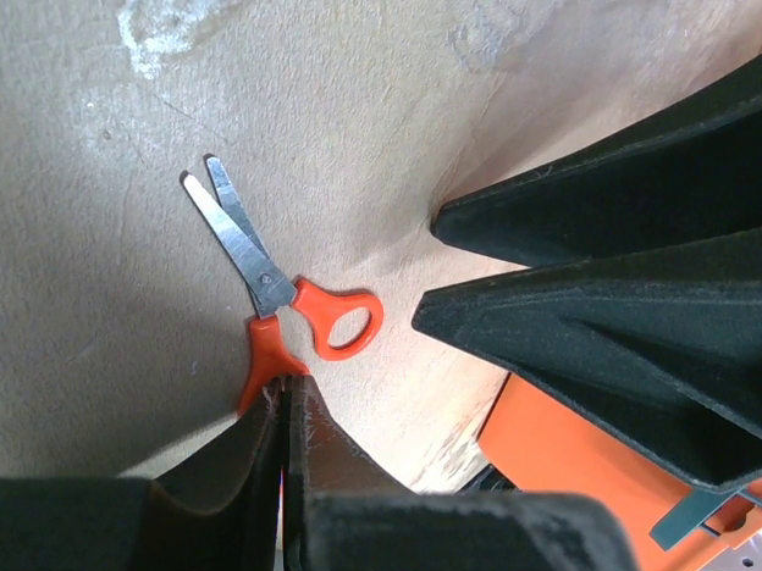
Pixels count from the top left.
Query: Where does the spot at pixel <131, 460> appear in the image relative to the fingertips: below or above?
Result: below
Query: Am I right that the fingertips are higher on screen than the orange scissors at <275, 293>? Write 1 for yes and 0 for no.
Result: 0
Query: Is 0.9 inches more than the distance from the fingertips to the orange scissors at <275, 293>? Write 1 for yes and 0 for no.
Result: 0
